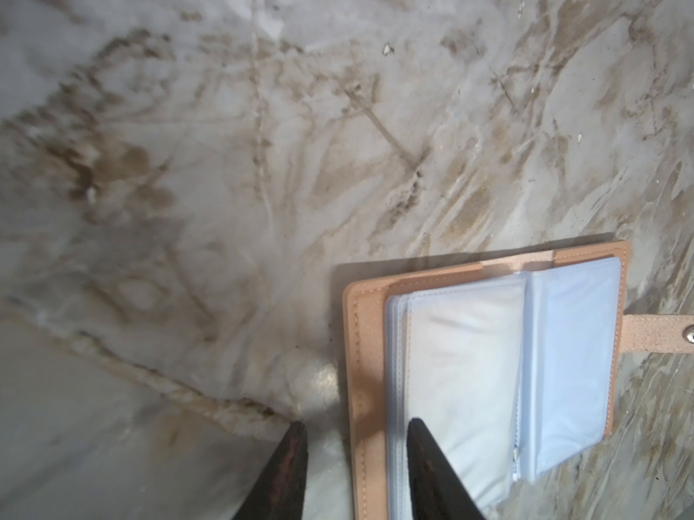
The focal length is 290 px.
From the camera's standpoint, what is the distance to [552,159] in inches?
5.00

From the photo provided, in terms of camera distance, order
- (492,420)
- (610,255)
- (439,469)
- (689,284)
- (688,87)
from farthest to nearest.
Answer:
(689,284) > (688,87) > (610,255) > (492,420) > (439,469)

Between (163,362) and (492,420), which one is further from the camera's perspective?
(492,420)

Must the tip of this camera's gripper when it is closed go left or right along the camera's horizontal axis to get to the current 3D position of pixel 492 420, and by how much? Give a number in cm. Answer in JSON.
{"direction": "right", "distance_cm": 5.7}

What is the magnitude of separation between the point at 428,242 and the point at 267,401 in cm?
7.4

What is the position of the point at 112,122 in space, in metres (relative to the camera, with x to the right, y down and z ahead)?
(-0.054, -0.030, 0.071)

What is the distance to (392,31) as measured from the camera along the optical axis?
0.308 ft

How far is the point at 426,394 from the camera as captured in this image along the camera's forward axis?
10.2cm

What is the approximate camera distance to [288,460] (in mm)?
75

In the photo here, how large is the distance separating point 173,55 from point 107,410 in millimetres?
84

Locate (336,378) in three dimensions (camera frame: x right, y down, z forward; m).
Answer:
(-0.003, 0.038, 0.098)

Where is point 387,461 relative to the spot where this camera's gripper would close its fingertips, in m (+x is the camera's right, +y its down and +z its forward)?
(0.011, 0.014, 0.009)

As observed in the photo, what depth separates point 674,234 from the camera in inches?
6.81

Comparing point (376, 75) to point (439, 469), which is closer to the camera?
point (439, 469)

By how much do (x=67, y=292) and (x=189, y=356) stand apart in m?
0.030

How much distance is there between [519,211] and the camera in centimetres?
12.2

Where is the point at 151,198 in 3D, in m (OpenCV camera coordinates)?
(-0.048, -0.014, 0.075)

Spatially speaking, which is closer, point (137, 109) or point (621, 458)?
point (137, 109)

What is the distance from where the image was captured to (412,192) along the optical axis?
102 millimetres

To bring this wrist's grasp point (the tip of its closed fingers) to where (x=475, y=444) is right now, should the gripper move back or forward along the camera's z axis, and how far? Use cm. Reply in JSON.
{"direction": "forward", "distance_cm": 2.0}

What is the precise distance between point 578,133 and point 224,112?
149mm

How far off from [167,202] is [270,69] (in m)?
0.043

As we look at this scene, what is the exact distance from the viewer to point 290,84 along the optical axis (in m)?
0.084

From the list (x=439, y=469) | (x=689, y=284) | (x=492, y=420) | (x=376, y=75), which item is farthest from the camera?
(x=689, y=284)

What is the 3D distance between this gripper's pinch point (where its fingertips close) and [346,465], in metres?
0.018

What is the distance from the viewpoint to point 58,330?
0.071 metres

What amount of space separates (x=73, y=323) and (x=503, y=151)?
14.6cm
